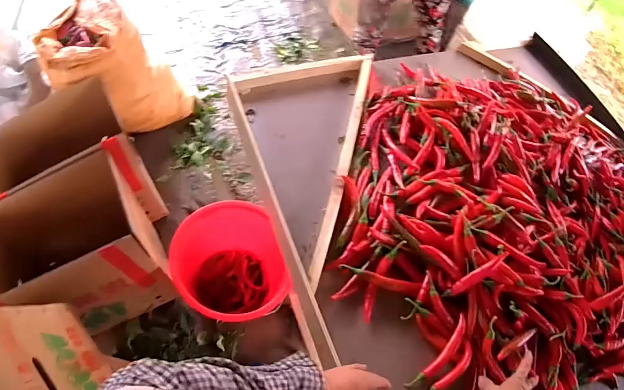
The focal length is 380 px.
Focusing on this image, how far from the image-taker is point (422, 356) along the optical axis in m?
0.636

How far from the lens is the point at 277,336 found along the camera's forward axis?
1266 mm

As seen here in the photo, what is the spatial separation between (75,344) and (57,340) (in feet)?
0.194

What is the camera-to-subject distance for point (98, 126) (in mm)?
948

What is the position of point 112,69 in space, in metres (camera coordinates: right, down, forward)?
(-0.655, -0.401, 1.075)

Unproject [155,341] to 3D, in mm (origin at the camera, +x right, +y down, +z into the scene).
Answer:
(-502, 504, 1123)

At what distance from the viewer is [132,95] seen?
1.189m

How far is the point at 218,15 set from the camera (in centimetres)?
195.4

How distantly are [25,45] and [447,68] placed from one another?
142.3 cm

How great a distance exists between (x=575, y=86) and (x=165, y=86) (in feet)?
5.051

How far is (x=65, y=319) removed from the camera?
66.0 cm

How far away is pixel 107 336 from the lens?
3.733 ft

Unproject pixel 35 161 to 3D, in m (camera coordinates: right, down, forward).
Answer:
(-0.825, -0.074, 0.918)

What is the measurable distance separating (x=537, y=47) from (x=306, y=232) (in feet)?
3.694

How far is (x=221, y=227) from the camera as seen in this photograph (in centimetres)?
124.6

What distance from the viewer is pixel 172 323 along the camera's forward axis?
116.9cm
